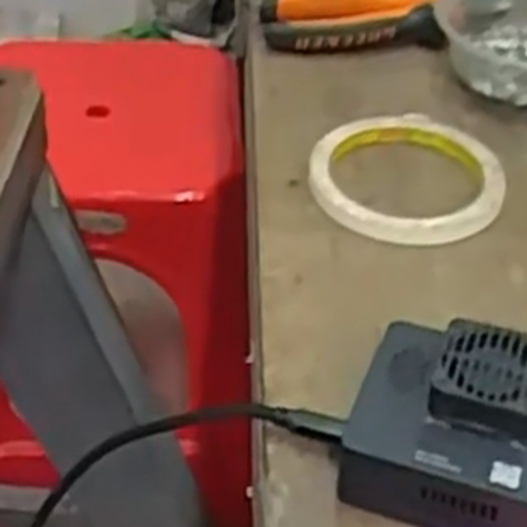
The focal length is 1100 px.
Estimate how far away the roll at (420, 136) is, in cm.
56.7
